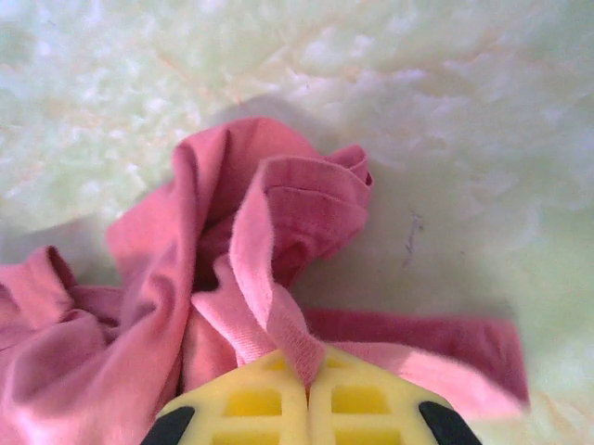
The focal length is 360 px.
**Question:** Are the camera and pixel (278, 140) separated by more than 40 cm?
**Answer:** Nope

**Question:** Estimate how far from the lens pixel (99, 223) is. Roughly is fine.
**Answer:** 27 cm

**Question:** So how far away from us is pixel (139, 406) in this picture? Roughly is fine.
**Answer:** 15 cm

**Question:** Between pixel (31, 225) and pixel (278, 140), what's the distance? Roughly is fine.
**Answer:** 24 cm

**Question:** Camera-to-pixel (171, 148) range? Roughly is fine.
**Answer:** 25 cm

**Question:** What distance is there between pixel (99, 223) and pixel (316, 16)? Roughly is fine.
**Answer:** 21 cm

**Question:** what is distance between pixel (545, 418) and pixel (171, 148)
Roughly is fine.
**Answer:** 25 cm

**Question:** is pixel (316, 16) nearer to camera compared to pixel (31, 225)
**Answer:** Yep

